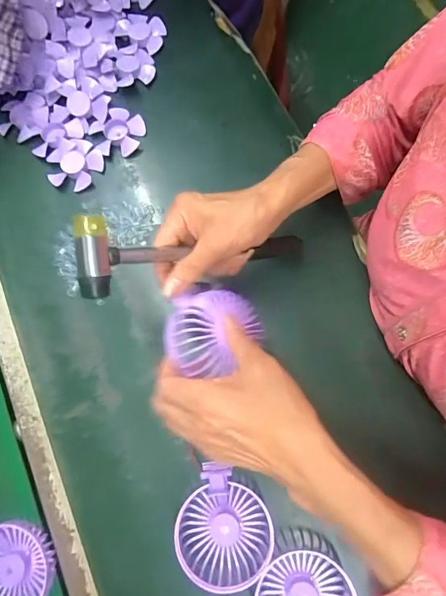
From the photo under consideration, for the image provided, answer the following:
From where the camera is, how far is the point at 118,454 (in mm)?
398

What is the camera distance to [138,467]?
15.48 inches

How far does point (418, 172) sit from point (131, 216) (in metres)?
0.31

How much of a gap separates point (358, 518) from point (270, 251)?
0.821ft

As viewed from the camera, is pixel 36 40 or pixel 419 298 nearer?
pixel 419 298

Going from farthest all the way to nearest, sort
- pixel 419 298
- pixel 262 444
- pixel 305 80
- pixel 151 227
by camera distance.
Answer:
pixel 305 80 > pixel 151 227 > pixel 419 298 > pixel 262 444

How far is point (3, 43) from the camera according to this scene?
17.16 inches

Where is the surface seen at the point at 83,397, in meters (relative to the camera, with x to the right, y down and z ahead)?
(-0.152, 0.109, 0.411)

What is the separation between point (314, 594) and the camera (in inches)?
13.53

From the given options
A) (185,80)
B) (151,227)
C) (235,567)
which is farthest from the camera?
(185,80)

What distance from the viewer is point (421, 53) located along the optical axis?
12.79 inches

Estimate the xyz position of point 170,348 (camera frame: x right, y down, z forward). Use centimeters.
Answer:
(-4.3, 4.2, 31.1)

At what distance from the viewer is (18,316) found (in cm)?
43.9

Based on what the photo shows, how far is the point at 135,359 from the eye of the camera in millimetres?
421

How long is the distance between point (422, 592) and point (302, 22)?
1.60m

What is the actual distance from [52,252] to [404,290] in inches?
15.35

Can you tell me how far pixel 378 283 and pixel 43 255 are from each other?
0.38m

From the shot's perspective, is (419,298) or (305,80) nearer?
(419,298)

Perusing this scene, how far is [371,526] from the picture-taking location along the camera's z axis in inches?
9.81

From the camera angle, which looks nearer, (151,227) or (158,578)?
(158,578)

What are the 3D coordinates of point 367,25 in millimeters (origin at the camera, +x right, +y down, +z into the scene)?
(542, -1023, 1416)

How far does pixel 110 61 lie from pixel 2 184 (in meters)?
0.22

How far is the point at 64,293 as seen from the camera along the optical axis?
0.44m
